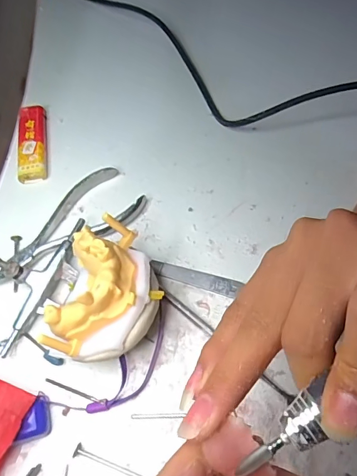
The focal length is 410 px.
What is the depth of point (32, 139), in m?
0.345
